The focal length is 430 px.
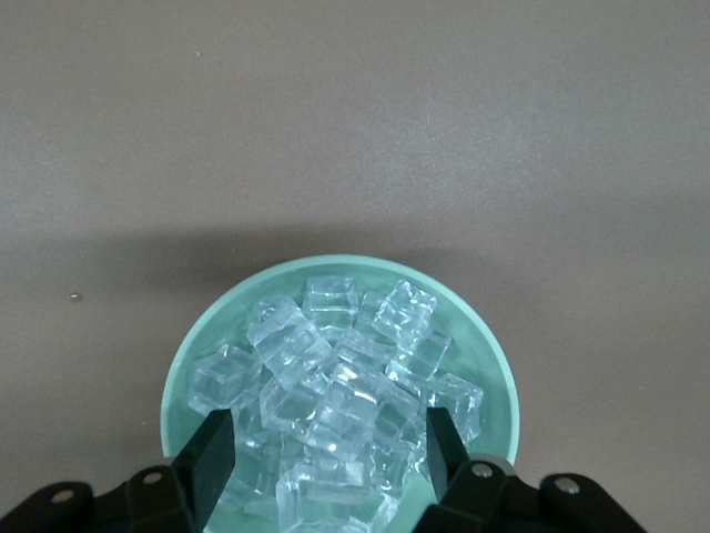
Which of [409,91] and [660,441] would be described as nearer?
[409,91]

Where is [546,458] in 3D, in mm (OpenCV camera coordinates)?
(98, 99, 222)

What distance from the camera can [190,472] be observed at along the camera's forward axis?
0.12 meters

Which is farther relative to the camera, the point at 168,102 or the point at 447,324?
the point at 168,102

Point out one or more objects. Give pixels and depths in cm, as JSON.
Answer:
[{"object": "small green bowl", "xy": [222, 323], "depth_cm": 16.1}]

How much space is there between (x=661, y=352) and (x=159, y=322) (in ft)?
0.82

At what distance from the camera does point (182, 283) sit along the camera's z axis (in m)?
0.21

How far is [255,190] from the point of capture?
0.20m

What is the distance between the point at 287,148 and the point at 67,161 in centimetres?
10.2

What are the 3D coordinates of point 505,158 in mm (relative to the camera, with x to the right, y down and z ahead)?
(69, -51, 199)

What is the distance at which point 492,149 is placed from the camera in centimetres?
19.8

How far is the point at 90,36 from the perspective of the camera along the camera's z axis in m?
0.19

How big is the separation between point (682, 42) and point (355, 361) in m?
0.20

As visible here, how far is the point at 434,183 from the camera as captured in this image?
0.657 feet

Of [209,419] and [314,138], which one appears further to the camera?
[314,138]

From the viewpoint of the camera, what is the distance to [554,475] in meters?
0.11

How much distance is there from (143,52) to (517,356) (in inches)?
8.89

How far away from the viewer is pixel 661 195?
0.665 feet
